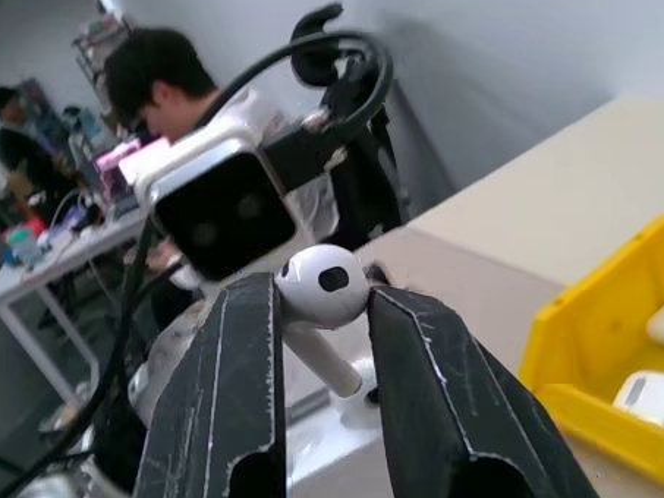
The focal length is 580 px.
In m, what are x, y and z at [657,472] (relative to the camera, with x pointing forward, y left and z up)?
(0.318, -0.173, -0.120)

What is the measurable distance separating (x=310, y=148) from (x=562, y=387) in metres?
0.26

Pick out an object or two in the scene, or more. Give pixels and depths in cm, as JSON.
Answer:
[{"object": "bin", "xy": [607, 377], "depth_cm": 40.5}]

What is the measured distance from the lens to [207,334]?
0.07m

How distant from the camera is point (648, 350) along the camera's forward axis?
41.4cm

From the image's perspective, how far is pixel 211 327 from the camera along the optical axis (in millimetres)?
76

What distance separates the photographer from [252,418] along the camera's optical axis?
0.06 m

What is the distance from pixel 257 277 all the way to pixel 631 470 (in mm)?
326

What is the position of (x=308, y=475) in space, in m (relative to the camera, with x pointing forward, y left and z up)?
(0.421, 0.017, -0.167)

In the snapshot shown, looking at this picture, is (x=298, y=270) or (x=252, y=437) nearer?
(x=252, y=437)

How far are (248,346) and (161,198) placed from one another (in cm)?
12.9

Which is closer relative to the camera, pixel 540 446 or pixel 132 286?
pixel 540 446

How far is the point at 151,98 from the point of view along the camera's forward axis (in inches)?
41.55

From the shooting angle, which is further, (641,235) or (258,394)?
(641,235)

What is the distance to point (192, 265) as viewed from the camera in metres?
0.20

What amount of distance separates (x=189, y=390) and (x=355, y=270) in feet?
0.15

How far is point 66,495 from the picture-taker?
31.6cm

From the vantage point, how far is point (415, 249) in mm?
734
